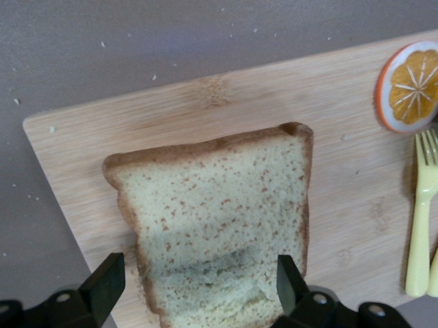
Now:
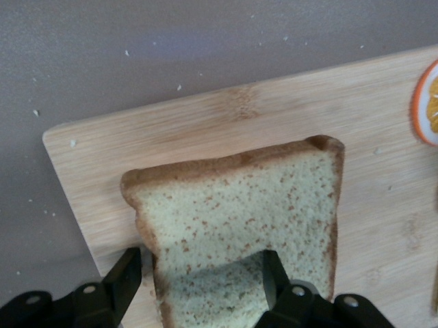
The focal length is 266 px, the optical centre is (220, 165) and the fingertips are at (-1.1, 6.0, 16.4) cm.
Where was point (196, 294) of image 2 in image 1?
[176, 270]
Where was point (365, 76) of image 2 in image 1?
[330, 66]
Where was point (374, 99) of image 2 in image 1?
[339, 88]
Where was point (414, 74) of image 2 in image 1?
[377, 65]
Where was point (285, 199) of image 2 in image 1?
[258, 181]
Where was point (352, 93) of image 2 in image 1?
[319, 83]
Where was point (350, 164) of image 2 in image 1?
[318, 149]
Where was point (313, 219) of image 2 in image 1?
[285, 201]
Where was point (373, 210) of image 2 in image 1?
[342, 193]
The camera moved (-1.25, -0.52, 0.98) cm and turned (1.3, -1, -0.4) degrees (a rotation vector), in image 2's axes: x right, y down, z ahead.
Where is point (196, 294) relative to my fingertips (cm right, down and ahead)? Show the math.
In image 1: (176, 270)
Lens distortion: small
With the camera's turn undone = (176, 270) rotated by (-1.3, 1, 0.4) degrees = (180, 276)
Disparity in y = 276 − 294 = -18 px
Pixels from centre = 276 − 165 = 111 px
Depth = (focal length × move down − pixels from centre × move ahead) ÷ disparity = (266 × (-0.52) − 111 × 0.98) ÷ (-18) = (-138.32 − 108.78) ÷ (-18) = -247.1 ÷ (-18) = 13.7 cm
Right of the camera = (x − centre x) × depth ÷ focal length = (196 − 220) × 13.7 ÷ 266 = -1.2 cm
Down from the camera = (y − centre y) × depth ÷ focal length = (294 − 165) × 13.7 ÷ 266 = 6.6 cm
Offset = (right, down, depth) − fingertips = (-1.2, 6.6, 13.7) − (-1.1, 6.0, 16.4) = (-0.1, 0.6, -2.7) cm
Between the fingers? maybe
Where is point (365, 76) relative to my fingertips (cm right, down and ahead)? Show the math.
In image 1: (330, 66)
Lens distortion: small
With the camera's turn undone = (330, 66) rotated by (-1.3, 1, 0.4) degrees = (335, 73)
Disparity in x = 335 − 365 = -30 px
Pixels from centre = 335 − 220 = 115 px
Depth = (focal length × move right − pixels from centre × move ahead) ÷ disparity = (266 × (-1.25) − 115 × 0.98) ÷ (-30) = (-332.5 − 112.7) ÷ (-30) = -445.2 ÷ (-30) = 14.8 cm
Right of the camera = (x − centre x) × depth ÷ focal length = (365 − 220) × 14.8 ÷ 266 = 8.1 cm
Down from the camera = (y − centre y) × depth ÷ focal length = (76 − 165) × 14.8 ÷ 266 = -5.0 cm
Offset = (right, down, depth) − fingertips = (8.1, -5.0, 14.8) − (-1.1, 6.0, 16.4) = (9.2, -11.0, -1.6) cm
Between the fingers? no
